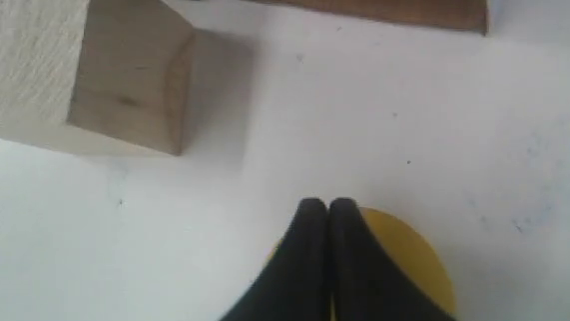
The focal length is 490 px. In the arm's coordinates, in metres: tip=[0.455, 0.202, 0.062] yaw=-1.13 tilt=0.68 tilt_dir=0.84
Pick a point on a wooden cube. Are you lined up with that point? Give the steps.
Wooden cube: pixel (95, 62)
Spot straight below the gripper: (371, 270)
Offset right in the image: about -0.086 m
Offset up in the image: about 0.068 m
Image right, in the arm's axes = (cos(yaw), sin(yaw)) = (cos(-1.13), sin(-1.13)) = (0.427, -0.904)
Image up, in the arm's axes = (-sin(yaw), cos(yaw)) = (0.904, 0.427)
Move = offset right * image right + offset up * image up = -0.086 * (0.427, -0.904) + 0.068 * (0.904, 0.427) = (0.025, 0.107) m
Target = tip + move = (0.455, 0.202) + (0.025, 0.107) = (0.480, 0.309) m
Distance to move = sqrt(0.025^2 + 0.107^2) = 0.110 m
Lined up (within 0.02 m)? 0.110 >= 0.02, so no
